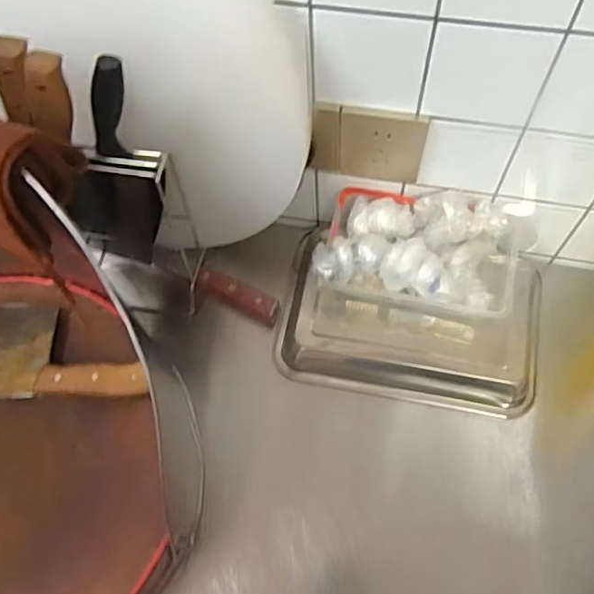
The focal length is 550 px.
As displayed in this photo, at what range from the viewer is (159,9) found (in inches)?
18.70

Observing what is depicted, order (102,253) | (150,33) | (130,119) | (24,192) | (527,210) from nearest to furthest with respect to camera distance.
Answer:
(24,192) < (150,33) < (130,119) < (527,210) < (102,253)

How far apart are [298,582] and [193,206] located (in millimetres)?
423

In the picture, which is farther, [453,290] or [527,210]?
[527,210]

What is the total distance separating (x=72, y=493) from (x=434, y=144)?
49.7 centimetres

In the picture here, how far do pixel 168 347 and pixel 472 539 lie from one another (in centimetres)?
52.6

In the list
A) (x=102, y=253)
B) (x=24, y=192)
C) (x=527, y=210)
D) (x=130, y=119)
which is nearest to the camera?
(x=24, y=192)

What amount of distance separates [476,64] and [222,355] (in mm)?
565

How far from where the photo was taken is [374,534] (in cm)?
57.3

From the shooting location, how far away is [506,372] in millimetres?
609

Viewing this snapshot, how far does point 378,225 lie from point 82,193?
1.251ft

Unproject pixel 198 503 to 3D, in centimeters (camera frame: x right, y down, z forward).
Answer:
(-10.6, 22.4, 58.0)

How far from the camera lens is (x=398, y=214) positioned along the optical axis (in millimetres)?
603

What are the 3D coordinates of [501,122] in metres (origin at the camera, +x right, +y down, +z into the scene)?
(0.190, -0.159, 0.528)

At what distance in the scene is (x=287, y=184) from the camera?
1.910ft

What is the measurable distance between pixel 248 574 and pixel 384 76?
1.670 ft

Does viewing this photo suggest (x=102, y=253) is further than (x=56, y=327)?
Yes

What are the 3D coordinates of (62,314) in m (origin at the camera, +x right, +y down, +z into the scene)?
(-0.258, 0.022, 0.619)

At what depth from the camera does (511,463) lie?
0.60 m

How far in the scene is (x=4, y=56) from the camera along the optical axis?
0.46 meters

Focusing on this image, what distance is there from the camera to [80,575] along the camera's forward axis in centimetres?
49.5

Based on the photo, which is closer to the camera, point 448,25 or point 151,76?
point 448,25

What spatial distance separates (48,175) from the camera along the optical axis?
45.1 cm
